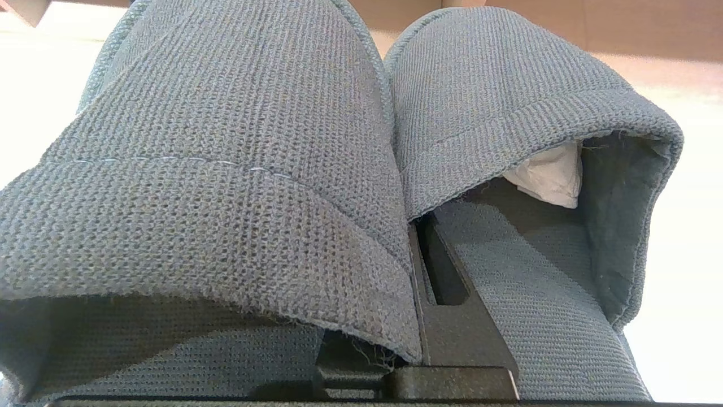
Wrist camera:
Query: i need the depth for the surface at [675, 185]
Tell me briefly.
Result: The surface at [675, 185] sits about 69.0 cm away.
Query: i need the depth for the surface at [589, 43]
Tell me briefly.
Result: The surface at [589, 43] sits about 77.5 cm away.
Query: In the actual world, the surface at [589, 43] is how far from the surface at [675, 185]? Tell me briefly.
Result: The distance is about 34.1 cm.
